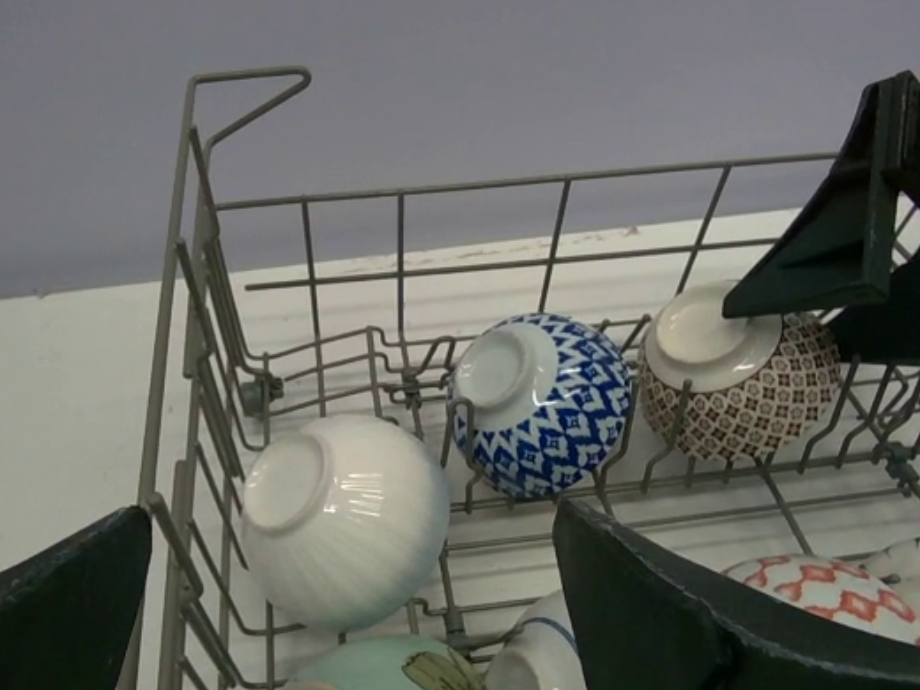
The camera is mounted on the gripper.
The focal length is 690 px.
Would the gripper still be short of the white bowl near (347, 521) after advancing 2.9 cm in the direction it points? Yes
